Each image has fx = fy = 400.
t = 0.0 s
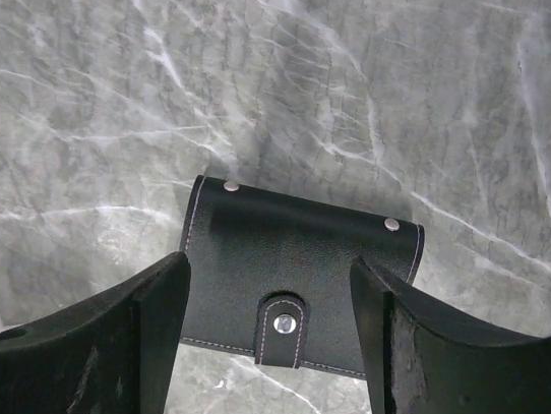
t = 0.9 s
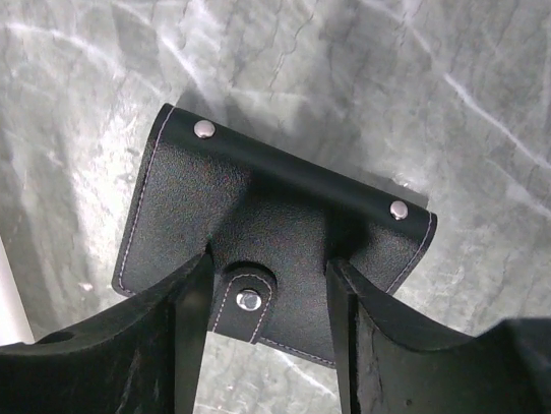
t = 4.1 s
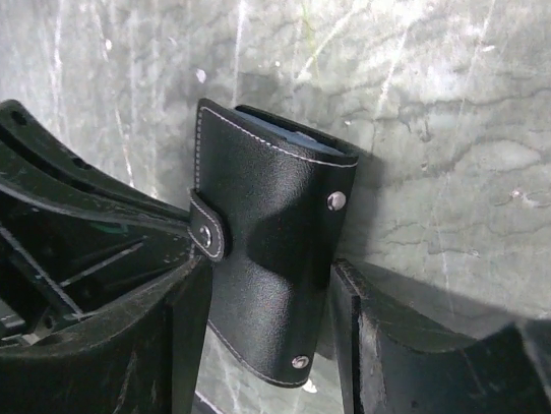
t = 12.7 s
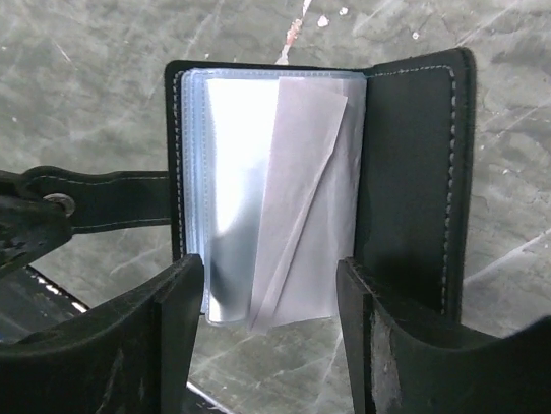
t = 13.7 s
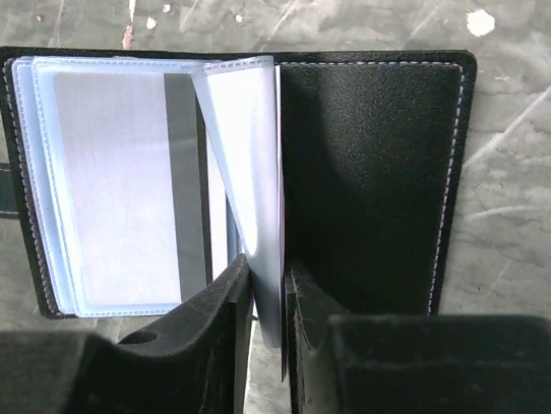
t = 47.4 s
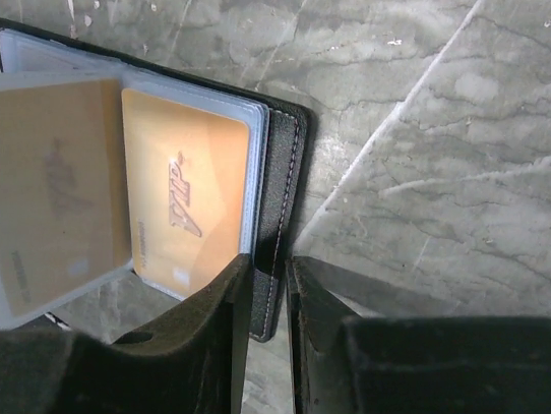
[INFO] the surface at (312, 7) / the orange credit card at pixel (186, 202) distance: 7.9 centimeters
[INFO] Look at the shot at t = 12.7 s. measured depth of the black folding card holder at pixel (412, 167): 11.7 centimeters
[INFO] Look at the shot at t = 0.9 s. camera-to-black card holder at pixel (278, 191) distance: 13.7 centimeters
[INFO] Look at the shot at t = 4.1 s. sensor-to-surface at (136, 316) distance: 8.8 centimeters
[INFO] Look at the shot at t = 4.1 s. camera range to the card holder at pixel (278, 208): 13.6 centimeters
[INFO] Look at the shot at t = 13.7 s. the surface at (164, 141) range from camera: 14.0 centimeters
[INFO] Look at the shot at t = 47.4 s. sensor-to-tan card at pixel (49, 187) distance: 13.9 centimeters
